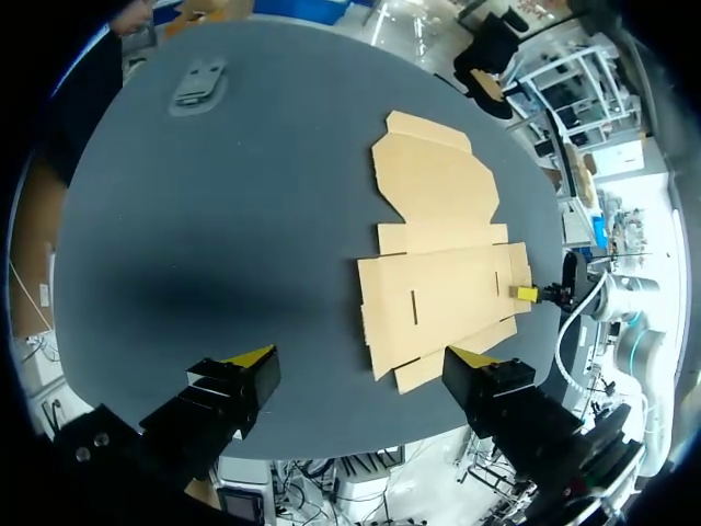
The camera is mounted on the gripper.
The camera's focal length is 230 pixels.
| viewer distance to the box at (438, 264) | 31.0 cm |
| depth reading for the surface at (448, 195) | 32.6 cm |
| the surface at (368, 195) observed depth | 27.1 cm |
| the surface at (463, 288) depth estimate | 32.9 cm |
